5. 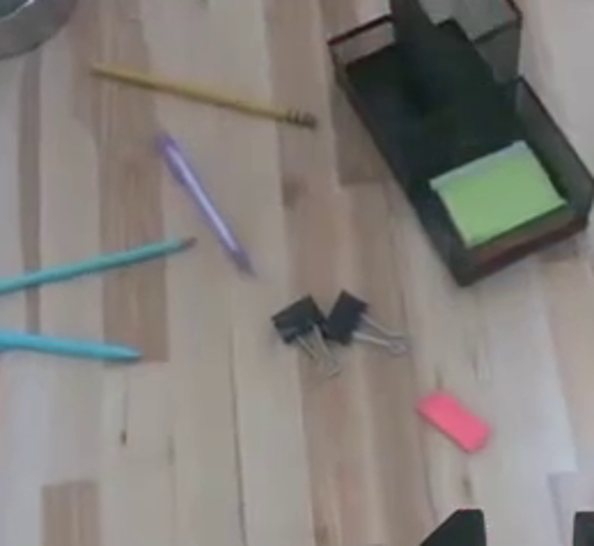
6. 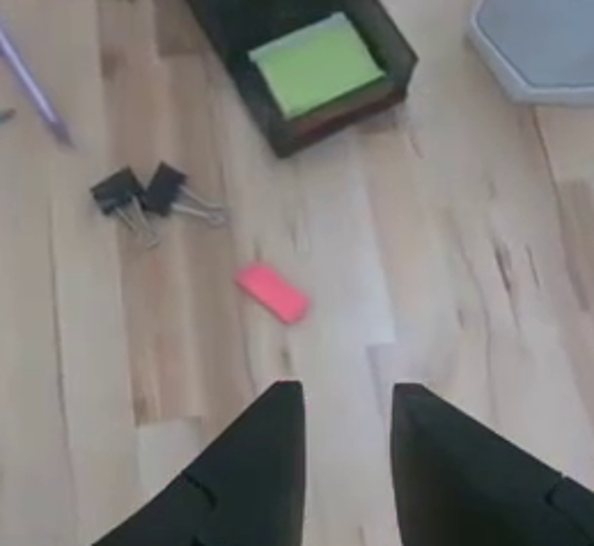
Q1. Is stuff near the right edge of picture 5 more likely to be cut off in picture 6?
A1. no

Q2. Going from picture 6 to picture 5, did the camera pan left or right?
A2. left

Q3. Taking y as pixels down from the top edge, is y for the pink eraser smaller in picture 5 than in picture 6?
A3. no

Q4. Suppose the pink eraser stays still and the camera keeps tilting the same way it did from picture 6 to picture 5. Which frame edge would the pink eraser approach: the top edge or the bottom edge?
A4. the bottom edge

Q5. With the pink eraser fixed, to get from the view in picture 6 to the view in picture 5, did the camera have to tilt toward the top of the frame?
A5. yes

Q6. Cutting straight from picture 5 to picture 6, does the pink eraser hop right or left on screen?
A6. left

